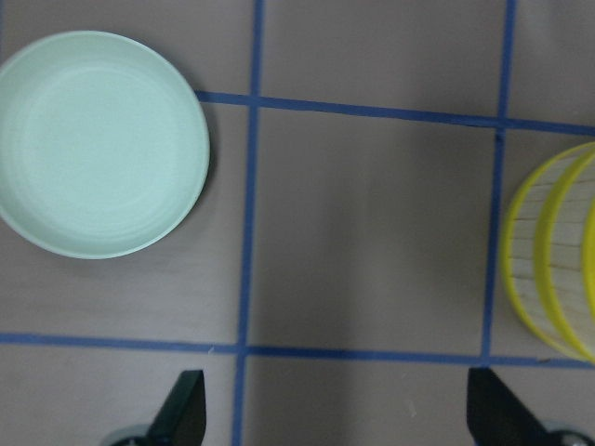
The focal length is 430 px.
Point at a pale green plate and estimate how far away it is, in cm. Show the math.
Location: (104, 135)
Edge pixels: (104, 32), (104, 257)
Apparent span = 257 - 32 = 225 px
Actual span ≈ 19.9 cm
Depth = focal length * actual span / apparent span = 430 * 19.9 / 225 = 38.0 cm
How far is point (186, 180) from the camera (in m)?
0.399
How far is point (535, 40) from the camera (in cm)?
43.2
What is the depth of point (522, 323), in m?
0.435
